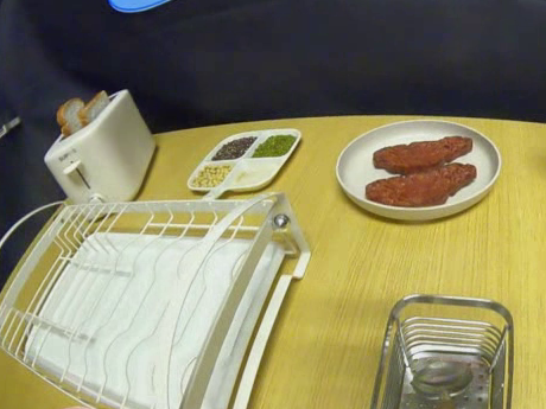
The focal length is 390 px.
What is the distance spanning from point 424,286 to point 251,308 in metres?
0.17

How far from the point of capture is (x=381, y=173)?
481 millimetres

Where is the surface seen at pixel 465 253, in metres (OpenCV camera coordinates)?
(0.186, 0.053, 0.341)

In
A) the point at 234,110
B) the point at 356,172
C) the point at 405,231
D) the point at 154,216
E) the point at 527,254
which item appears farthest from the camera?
the point at 234,110

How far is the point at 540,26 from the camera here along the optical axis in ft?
1.51

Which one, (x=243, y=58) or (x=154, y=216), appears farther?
(x=243, y=58)

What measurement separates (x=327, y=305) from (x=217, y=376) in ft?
0.42

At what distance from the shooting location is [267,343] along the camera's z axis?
339 mm

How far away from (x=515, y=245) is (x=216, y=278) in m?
0.31

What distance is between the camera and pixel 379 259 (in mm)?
373

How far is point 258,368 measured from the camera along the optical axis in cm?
30.9

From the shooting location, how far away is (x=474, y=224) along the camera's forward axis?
367 millimetres

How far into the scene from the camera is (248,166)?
0.57 meters

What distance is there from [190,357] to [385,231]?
24.8 centimetres

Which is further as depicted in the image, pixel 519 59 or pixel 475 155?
pixel 519 59

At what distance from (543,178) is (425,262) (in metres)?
0.21

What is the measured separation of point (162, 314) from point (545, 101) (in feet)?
2.25

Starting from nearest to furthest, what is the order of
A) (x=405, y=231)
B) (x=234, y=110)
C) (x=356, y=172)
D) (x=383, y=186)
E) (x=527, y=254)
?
(x=527, y=254) → (x=405, y=231) → (x=383, y=186) → (x=356, y=172) → (x=234, y=110)

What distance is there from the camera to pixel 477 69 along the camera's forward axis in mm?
552

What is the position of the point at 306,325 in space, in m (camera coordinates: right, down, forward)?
(0.026, 0.123, 0.338)

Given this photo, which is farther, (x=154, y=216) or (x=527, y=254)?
(x=154, y=216)

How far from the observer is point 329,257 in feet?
1.30

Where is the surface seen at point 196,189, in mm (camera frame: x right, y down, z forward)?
(-116, -28, 576)
